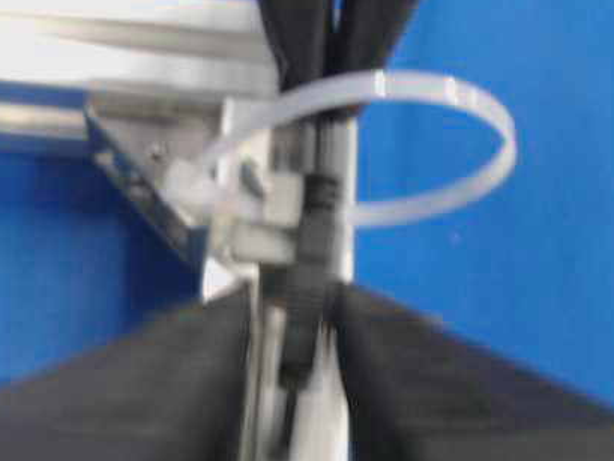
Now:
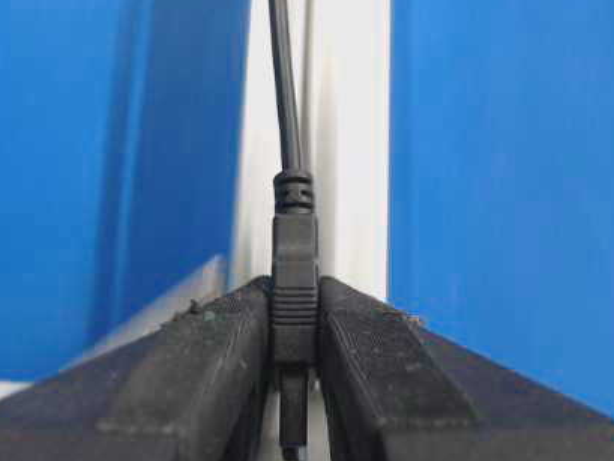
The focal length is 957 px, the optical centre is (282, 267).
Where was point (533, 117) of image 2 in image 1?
out of view
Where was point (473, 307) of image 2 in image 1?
out of view
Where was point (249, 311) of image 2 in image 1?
on the gripper
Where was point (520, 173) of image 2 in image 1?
out of view
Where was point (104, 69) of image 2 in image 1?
out of view
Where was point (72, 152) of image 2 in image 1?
out of view
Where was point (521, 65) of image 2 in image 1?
out of view
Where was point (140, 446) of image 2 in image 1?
on the gripper
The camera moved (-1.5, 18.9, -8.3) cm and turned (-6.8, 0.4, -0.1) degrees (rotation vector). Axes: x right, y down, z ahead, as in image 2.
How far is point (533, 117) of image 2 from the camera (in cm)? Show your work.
In image 1: out of view, so can't triangulate
Depth by eye ≈ 22.8 cm
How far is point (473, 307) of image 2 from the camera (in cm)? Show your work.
In image 1: out of view, so can't triangulate
Depth by eye ≈ 20.7 cm
